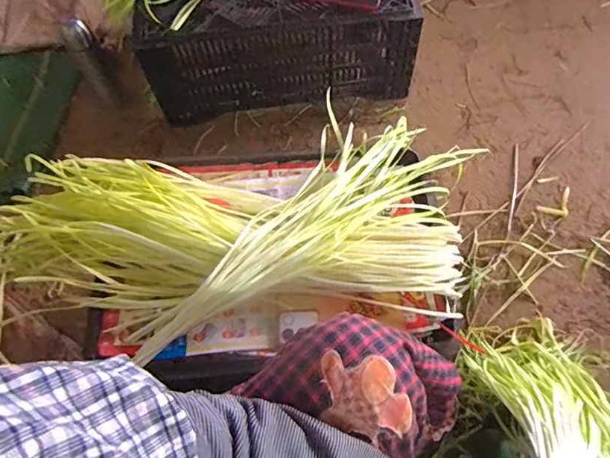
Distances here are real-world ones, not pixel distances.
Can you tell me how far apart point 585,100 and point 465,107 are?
30.8cm

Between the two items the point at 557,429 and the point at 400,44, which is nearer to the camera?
the point at 557,429

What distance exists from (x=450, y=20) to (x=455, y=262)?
95.8cm

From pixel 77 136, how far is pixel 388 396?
1091 mm

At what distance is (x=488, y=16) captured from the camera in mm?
1276

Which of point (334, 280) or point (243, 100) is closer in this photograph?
point (334, 280)

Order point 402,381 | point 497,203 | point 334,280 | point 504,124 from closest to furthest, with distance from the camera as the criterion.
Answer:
1. point 402,381
2. point 334,280
3. point 497,203
4. point 504,124

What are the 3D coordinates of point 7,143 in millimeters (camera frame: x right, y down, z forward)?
(-755, -217, 1189)

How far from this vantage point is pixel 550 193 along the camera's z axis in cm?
96.7

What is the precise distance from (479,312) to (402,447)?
0.49 m

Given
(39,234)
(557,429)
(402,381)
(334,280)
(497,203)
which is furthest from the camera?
(497,203)

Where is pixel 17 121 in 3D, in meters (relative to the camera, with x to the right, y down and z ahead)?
(-0.738, -0.276, 1.203)

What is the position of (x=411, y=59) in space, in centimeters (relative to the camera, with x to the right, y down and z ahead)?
(24.8, -39.2, 101.4)

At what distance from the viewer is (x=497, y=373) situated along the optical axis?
59.2cm

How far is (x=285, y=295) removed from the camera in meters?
0.59

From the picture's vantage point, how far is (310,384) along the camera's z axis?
39.2 centimetres

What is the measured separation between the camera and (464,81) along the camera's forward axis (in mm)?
1144

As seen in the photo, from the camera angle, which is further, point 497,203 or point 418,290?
point 497,203

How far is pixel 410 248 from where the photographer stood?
58.2 cm

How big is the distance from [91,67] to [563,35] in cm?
130.6

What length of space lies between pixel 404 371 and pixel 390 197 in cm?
29.1

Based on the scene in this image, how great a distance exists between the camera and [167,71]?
99.4cm

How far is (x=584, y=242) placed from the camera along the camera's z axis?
0.90m
